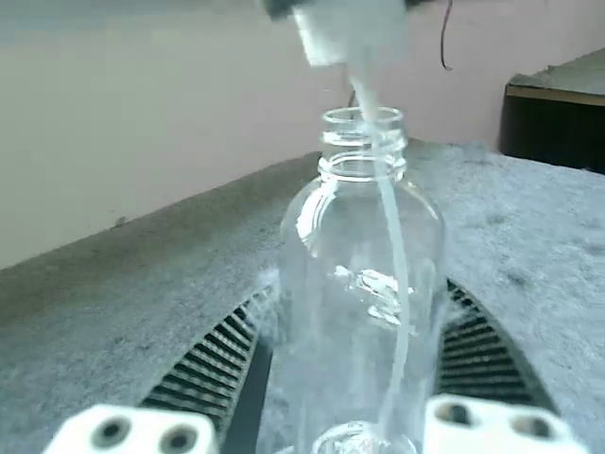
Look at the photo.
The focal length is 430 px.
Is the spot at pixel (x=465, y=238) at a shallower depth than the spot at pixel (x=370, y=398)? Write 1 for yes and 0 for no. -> 0
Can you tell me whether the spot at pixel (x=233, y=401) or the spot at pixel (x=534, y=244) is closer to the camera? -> the spot at pixel (x=233, y=401)
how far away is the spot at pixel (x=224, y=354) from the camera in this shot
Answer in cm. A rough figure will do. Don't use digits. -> ten centimetres
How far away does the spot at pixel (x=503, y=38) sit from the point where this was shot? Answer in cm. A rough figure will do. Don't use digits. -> one hundred one centimetres
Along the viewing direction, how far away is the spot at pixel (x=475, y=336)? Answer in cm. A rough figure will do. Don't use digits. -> ten centimetres
